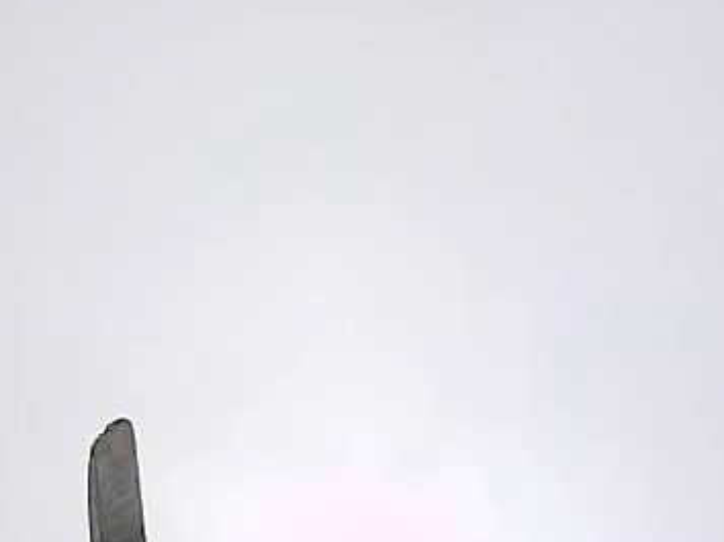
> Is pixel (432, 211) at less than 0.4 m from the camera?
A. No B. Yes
B
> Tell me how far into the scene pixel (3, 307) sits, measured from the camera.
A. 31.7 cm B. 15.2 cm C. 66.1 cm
A
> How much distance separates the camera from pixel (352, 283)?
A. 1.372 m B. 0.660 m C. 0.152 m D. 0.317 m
D
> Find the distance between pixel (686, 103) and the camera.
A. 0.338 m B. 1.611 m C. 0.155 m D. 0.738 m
A
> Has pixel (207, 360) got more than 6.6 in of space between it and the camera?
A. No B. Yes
B
